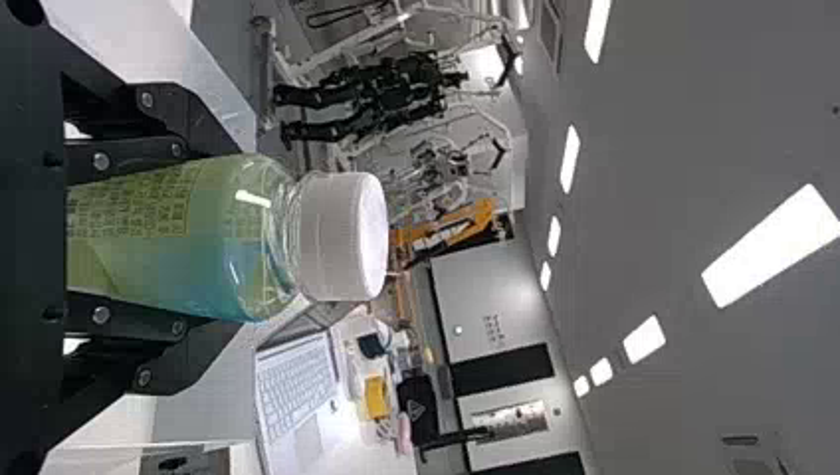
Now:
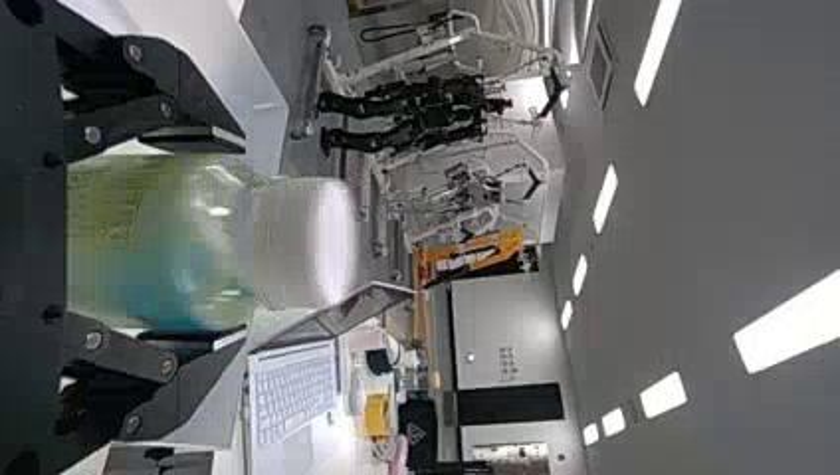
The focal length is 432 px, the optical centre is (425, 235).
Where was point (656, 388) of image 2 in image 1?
[637, 334]
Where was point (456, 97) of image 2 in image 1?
[412, 76]
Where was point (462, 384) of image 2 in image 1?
[454, 358]
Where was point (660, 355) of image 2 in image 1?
[636, 302]
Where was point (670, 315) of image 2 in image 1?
[642, 264]
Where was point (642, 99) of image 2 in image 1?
[594, 57]
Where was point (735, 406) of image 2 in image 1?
[709, 340]
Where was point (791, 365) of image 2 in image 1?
[754, 294]
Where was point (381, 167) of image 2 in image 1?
[346, 154]
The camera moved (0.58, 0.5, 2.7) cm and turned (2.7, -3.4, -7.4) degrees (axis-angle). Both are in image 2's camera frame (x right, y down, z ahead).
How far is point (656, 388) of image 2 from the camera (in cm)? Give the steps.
Match in image 1: (637, 334)
Lens distortion: small
Corrected for the turn = (637, 334) rotated by (-2.7, 3.4, 7.4) degrees = (656, 389)
Disparity in y = 389 - 388 = 1 px, too small to triangulate
Estimated depth ≈ 448.5 cm
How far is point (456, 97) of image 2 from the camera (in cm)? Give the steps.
Match in image 1: (412, 76)
Lens distortion: small
Corrected for the turn = (412, 76) rotated by (-2.7, 3.4, 7.4) degrees = (457, 100)
Disparity in y = 100 - 97 = 3 px, too small to triangulate
Estimated depth ≈ 293.3 cm
